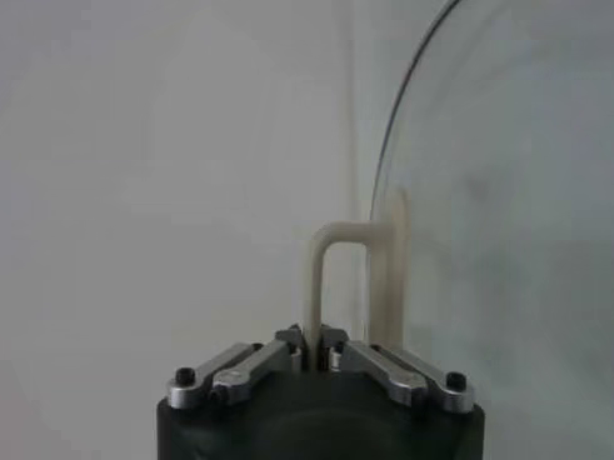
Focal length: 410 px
So which is further, the surface at <555, 223> or the surface at <44, 304>?
Answer:
the surface at <44, 304>
Which one's further back, the surface at <246, 331> or the surface at <602, 144>?
Answer:
the surface at <246, 331>
Pick the nearer of the surface at <580, 136> and the surface at <13, 366>.
Answer:
the surface at <580, 136>
Checking: how far is the surface at <394, 85> from my camera right now? (in inches)
Answer:
14.8 inches
